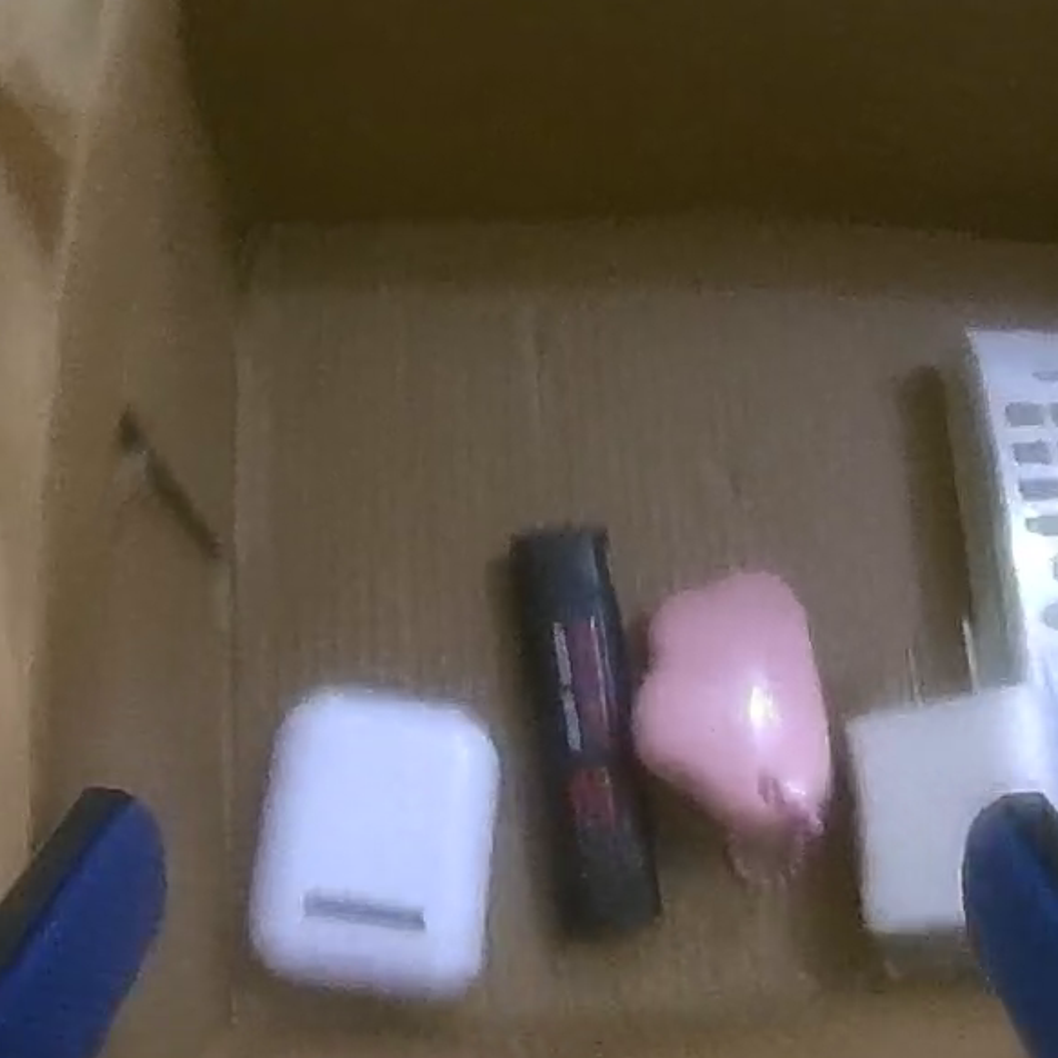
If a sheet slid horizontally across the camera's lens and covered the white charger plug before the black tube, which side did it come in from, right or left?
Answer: right
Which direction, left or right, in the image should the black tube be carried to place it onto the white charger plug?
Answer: right
